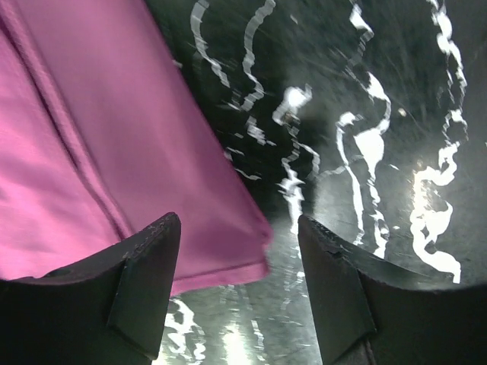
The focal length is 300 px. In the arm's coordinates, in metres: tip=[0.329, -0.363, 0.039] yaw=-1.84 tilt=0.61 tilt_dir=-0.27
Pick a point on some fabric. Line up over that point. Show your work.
Fabric: pixel (139, 153)
Where the gripper would land: (241, 209)
Gap right in the picture: about -0.056 m
Gap up in the picture: about 0.031 m
Picture right, in the arm's axes = (cos(yaw), sin(yaw)) = (cos(-1.84), sin(-1.84)) = (-0.266, -0.964)
Picture up, in the arm's axes = (-sin(yaw), cos(yaw)) = (0.964, -0.266)
Move = gap right * picture right + gap up * picture up = -0.056 * (-0.266, -0.964) + 0.031 * (0.964, -0.266) = (0.045, 0.046) m
Target = tip + move = (0.329, -0.363) + (0.045, 0.046) = (0.374, -0.317) m
Distance to move = sqrt(0.045^2 + 0.046^2) = 0.064 m
Lined up to begin with (within 0.02 m)? 0.064 >= 0.02, so no
